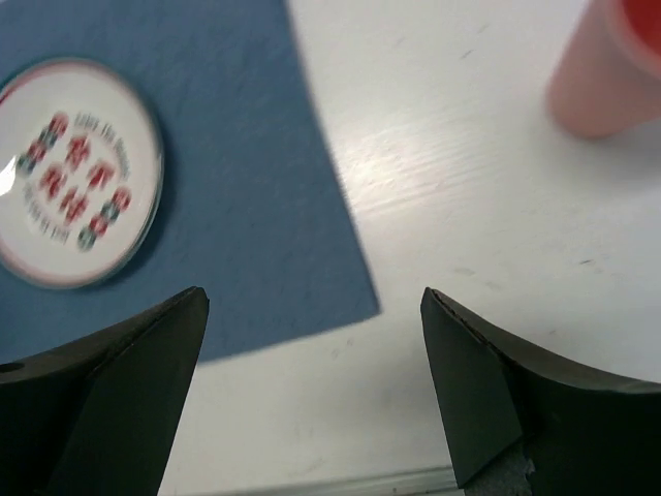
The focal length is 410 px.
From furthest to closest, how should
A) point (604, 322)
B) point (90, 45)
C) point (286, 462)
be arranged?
point (90, 45)
point (286, 462)
point (604, 322)

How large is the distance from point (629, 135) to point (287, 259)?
26.2cm

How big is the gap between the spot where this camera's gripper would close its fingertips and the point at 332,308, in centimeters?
17.2

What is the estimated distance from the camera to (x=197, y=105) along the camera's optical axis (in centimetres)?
34.0

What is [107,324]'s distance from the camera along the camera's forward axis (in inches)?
14.23

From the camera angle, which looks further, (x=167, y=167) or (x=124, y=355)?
(x=167, y=167)

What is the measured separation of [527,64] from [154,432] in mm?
322

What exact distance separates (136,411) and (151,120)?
30.2 cm

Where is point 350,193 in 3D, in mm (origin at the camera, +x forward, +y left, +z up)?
(316, -15, 47)

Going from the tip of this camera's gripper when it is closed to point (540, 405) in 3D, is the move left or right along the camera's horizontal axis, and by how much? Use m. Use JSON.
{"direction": "right", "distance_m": 0.042}

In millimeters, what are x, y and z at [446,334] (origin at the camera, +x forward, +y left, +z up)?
(120, -35, -24)

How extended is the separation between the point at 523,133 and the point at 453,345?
23.5cm

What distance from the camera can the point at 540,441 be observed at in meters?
0.067

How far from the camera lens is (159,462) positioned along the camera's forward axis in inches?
4.36

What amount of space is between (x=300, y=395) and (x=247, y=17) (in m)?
0.312

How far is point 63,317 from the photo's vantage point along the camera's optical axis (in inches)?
14.59

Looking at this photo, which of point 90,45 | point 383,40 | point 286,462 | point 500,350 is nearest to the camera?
point 500,350

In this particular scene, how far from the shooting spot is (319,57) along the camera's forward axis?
32.0cm

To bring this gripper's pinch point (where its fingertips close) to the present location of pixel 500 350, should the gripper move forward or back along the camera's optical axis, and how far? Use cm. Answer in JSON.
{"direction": "back", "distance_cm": 6.0}

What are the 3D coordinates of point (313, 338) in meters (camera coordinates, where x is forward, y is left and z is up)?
(0.324, 0.014, -0.067)

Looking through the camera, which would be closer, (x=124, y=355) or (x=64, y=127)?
(x=124, y=355)

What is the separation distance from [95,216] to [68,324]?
104 mm

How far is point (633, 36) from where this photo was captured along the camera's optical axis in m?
0.165

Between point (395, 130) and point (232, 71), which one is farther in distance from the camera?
point (232, 71)

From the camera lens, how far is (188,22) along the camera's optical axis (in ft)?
1.117

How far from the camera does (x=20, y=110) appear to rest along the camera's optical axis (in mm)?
366

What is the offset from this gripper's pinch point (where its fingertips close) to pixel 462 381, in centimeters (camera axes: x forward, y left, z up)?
(-4.3, -4.1, -1.7)
